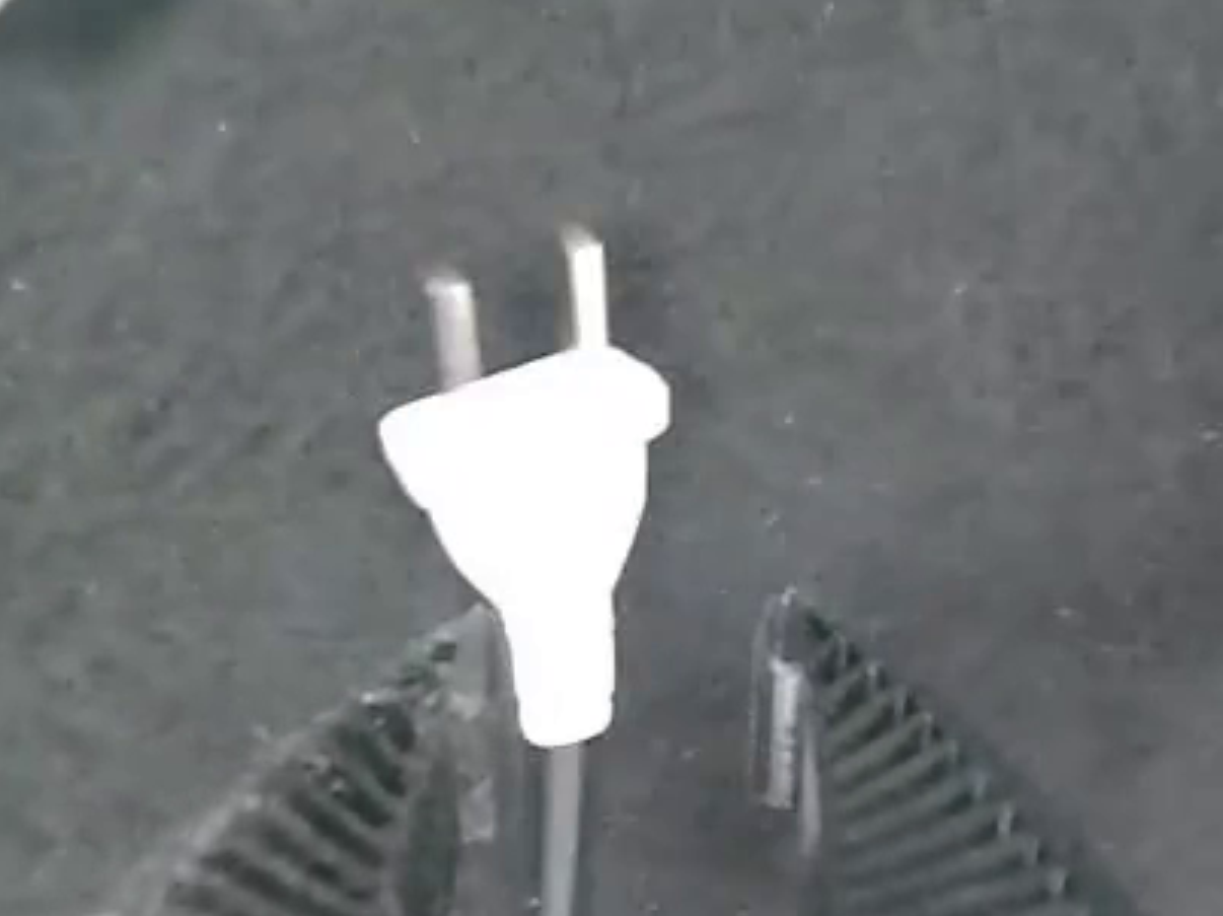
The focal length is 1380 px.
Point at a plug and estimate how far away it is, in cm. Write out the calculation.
Pixel: (524, 464)
Edges: (443, 540), (649, 444)
Size in pixels = √((649 - 443)² + (540 - 444)²) = 227 px
Real size ≈ 2.2 cm
Distance from the camera = focal length · real size / size in pixels = 1380 · 2.2 / 227 = 13.4 cm
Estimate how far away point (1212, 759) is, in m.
0.161
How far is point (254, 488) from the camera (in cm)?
13.0
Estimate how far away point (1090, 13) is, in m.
0.133
